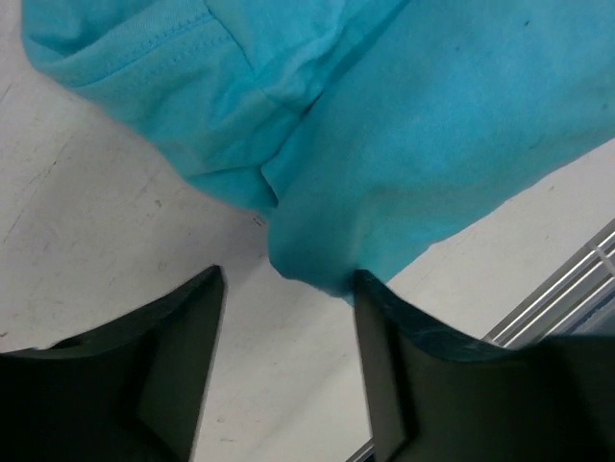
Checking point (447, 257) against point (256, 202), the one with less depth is point (256, 202).
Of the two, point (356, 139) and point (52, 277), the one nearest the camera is point (356, 139).
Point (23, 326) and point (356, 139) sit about 17.0 centimetres from each other.
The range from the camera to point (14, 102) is 12.8 centimetres.
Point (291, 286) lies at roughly 20.4 centimetres from the camera.
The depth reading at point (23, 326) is 17.0 centimetres.
